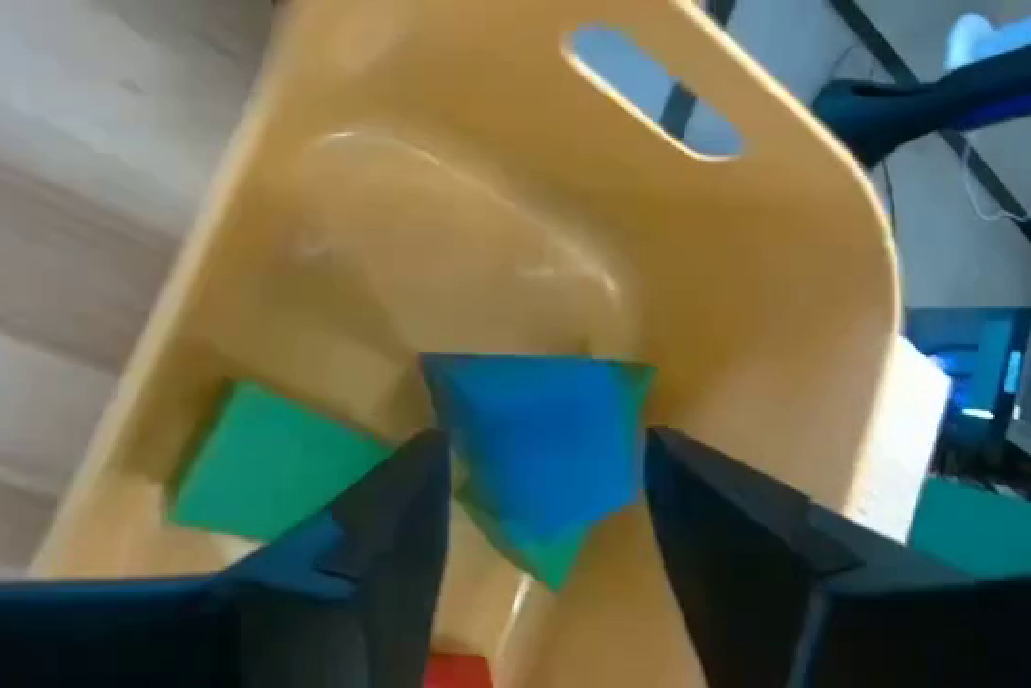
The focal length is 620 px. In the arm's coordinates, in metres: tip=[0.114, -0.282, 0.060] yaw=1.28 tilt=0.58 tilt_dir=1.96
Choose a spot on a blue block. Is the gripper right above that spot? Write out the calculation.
Blue block: pixel (531, 444)
Spot straight below the gripper: (492, 433)
Error right in the picture ≈ 0.008 m
Error up in the picture ≈ -0.003 m
Picture right, in the arm's axes = (cos(yaw), sin(yaw)) = (cos(1.28), sin(1.28)) = (0.287, 0.958)
Picture up, in the arm's axes = (-sin(yaw), cos(yaw)) = (-0.958, 0.287)
Move = error right · picture right + error up · picture up = 0.008 · (0.287, 0.958) + (-0.003) · (-0.958, 0.287) = (0.005, 0.007) m
Goal = tip + move = (0.114, -0.282) + (0.005, 0.007) = (0.119, -0.275) m
Length of the move = √(0.005² + 0.007²) = 0.009 m
Lined up (within 0.02 m)? 0.009 < 0.02, so yes
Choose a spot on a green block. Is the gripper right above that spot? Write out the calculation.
Green block: pixel (266, 465)
Spot straight below the gripper: (492, 433)
Error right in the picture ≈ -0.042 m
Error up in the picture ≈ -0.009 m
Picture right, in the arm's axes = (cos(yaw), sin(yaw)) = (cos(1.28), sin(1.28)) = (0.287, 0.958)
Picture up, in the arm's axes = (-sin(yaw), cos(yaw)) = (-0.958, 0.287)
Move = error right · picture right + error up · picture up = -0.042 · (0.287, 0.958) + (-0.009) · (-0.958, 0.287) = (-0.003, -0.043) m
Goal = tip + move = (0.114, -0.282) + (-0.003, -0.043) = (0.111, -0.325) m
Length of the move = √((-0.003)² + (-0.043)²) = 0.043 m
Lined up (within 0.02 m)? 0.043 ≥ 0.02, so no
